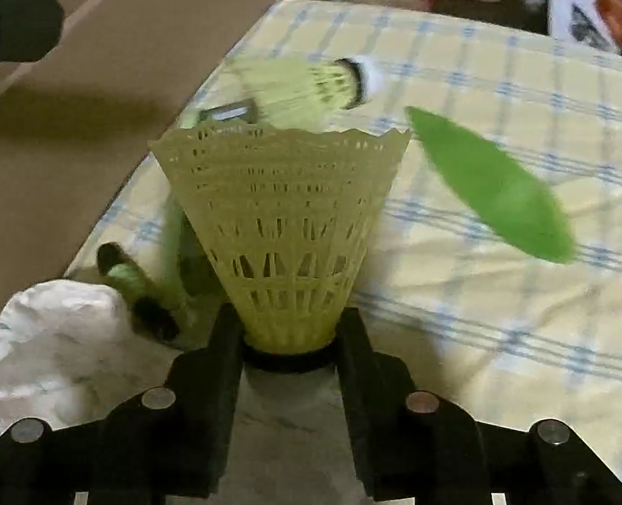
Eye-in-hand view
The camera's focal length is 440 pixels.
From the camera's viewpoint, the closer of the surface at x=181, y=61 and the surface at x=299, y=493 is the surface at x=299, y=493.
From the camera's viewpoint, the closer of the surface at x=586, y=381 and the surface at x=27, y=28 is the surface at x=27, y=28.
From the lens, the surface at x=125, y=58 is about 7.6 inches away.
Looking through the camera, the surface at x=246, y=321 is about 4.3 inches away.
